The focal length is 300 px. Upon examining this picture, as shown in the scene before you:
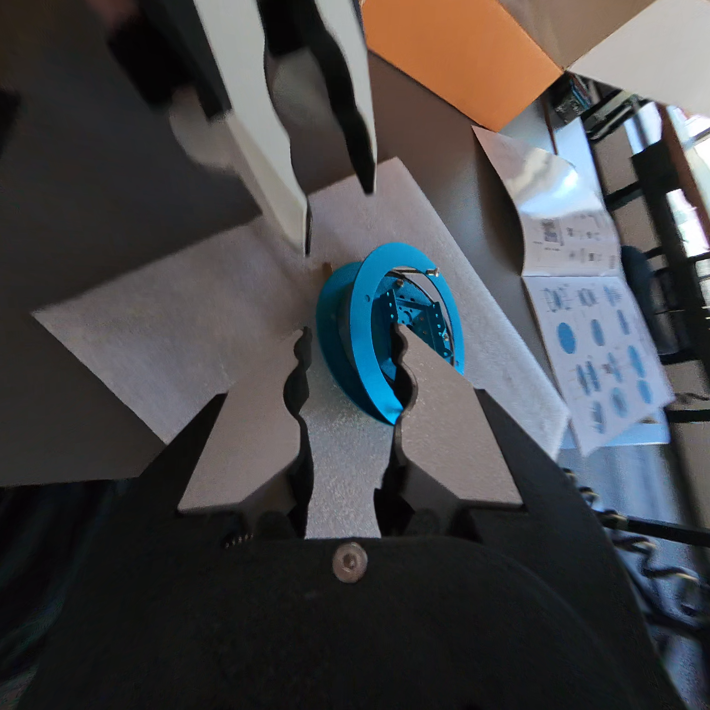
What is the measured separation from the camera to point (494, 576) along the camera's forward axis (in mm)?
48

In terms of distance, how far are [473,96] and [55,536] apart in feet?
1.828

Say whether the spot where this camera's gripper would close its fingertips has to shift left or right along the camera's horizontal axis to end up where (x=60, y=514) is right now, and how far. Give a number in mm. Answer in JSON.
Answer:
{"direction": "left", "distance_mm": 195}

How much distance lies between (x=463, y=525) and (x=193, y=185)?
206mm

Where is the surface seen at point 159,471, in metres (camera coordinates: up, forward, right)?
(-0.027, 0.070, -0.046)

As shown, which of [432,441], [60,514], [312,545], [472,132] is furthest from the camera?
[472,132]

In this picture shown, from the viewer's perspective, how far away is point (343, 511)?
6.55 inches

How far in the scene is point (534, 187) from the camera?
0.386 meters

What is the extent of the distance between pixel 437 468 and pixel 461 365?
168mm

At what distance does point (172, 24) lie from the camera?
0.289 ft

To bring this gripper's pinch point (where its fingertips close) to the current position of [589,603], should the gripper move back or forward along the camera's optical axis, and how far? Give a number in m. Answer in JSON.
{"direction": "back", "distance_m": 0.105}

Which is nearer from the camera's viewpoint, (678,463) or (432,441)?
(432,441)

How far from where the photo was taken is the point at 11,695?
201mm

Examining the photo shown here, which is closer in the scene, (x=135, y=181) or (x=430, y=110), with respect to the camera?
(x=135, y=181)

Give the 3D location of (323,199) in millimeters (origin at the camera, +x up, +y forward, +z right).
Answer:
(112, 214, -23)

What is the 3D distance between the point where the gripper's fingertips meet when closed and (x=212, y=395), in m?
0.076

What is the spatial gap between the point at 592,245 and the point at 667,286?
1681 mm

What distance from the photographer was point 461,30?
28.4cm

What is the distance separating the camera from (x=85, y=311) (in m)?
0.129

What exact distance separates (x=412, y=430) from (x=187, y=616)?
57 millimetres

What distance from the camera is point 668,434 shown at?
7.724 feet

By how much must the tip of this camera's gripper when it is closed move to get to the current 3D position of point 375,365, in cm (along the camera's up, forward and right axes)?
(-1.9, 0.6, 1.3)

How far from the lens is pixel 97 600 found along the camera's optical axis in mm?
49

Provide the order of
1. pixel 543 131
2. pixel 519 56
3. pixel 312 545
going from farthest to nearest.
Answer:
pixel 543 131
pixel 519 56
pixel 312 545

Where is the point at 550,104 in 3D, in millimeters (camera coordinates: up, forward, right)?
(472, 562, 369)

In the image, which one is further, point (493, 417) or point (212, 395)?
point (212, 395)

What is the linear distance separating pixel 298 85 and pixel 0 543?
1.060 ft
